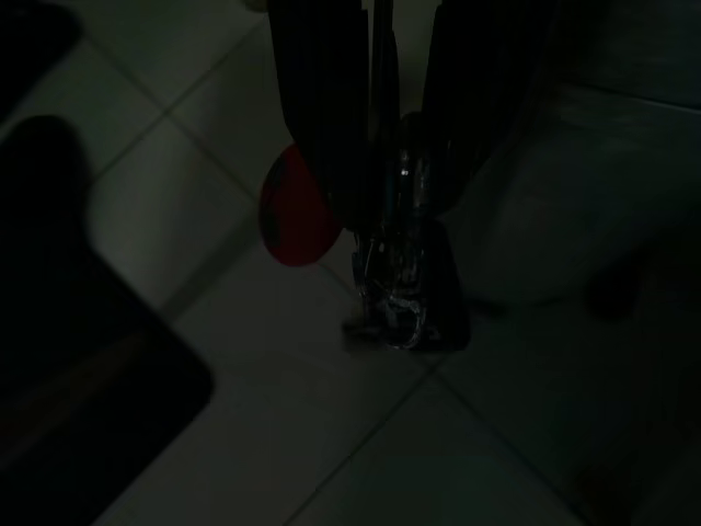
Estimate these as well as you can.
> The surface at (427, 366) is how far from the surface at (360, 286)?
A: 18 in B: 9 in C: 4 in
A
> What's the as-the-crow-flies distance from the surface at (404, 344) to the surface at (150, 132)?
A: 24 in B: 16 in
A
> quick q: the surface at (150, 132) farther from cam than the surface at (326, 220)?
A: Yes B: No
A
